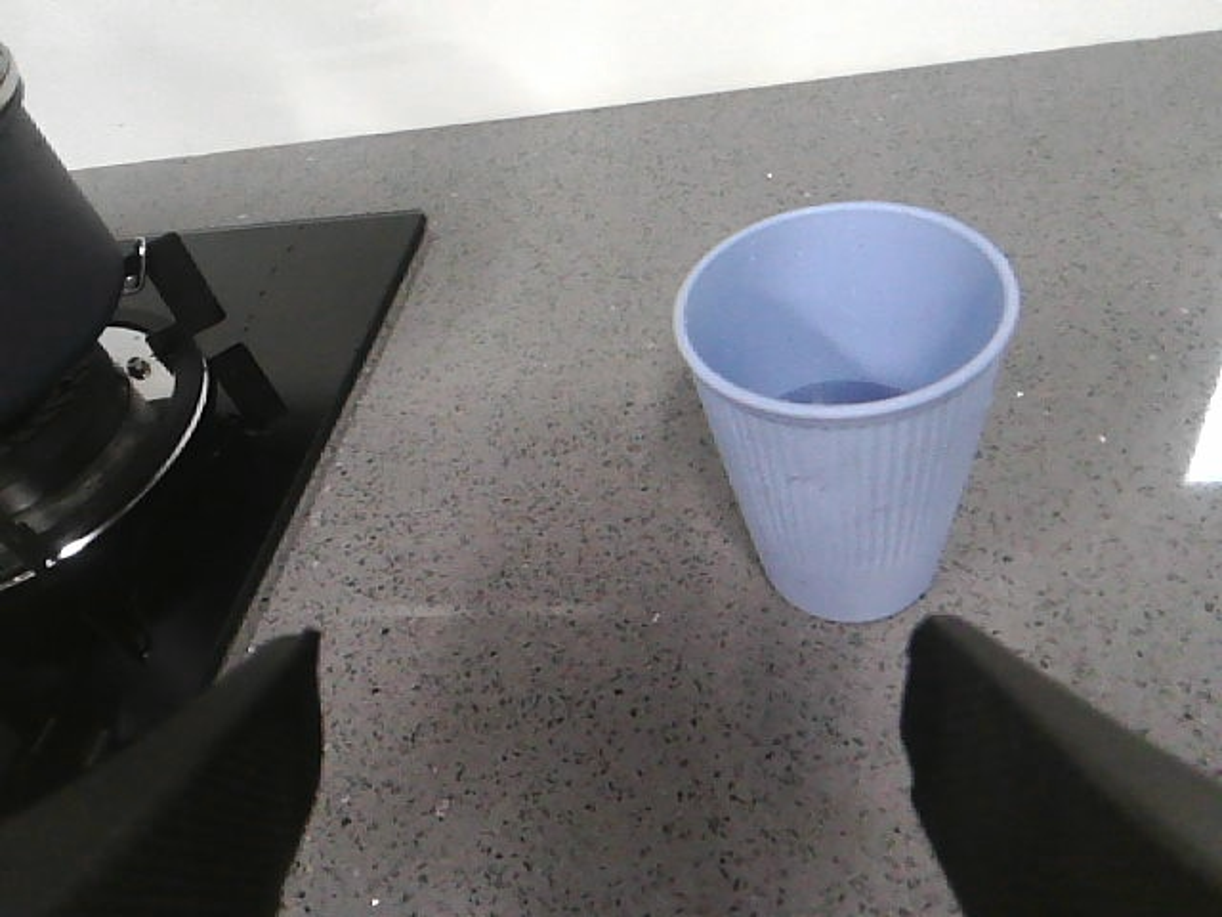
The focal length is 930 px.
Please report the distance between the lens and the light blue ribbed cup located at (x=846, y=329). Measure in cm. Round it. It's roughly 28 cm from the lens.
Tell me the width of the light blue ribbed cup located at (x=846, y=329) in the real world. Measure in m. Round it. I'd say 0.08 m.
